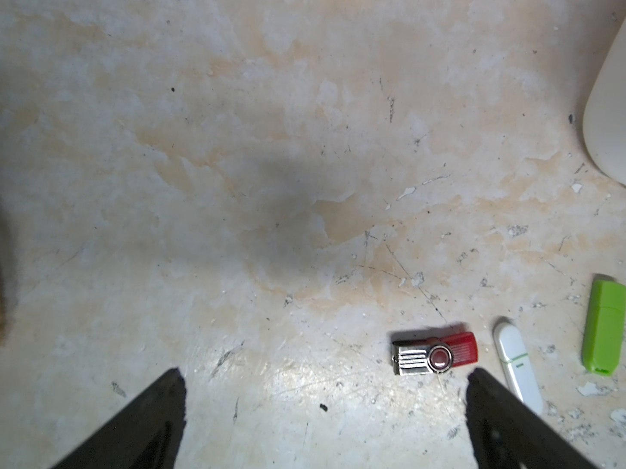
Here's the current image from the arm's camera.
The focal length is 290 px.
how long the red drive near <431, 355> is? Reply in plain English.
The estimated length of the red drive near <431, 355> is 0.055 m.
What's the 3D distance the green flash drive near <607, 304> to the red drive near <431, 355>? Reply in plain English.
The vector from the green flash drive near <607, 304> to the red drive near <431, 355> has a length of 0.123 m.
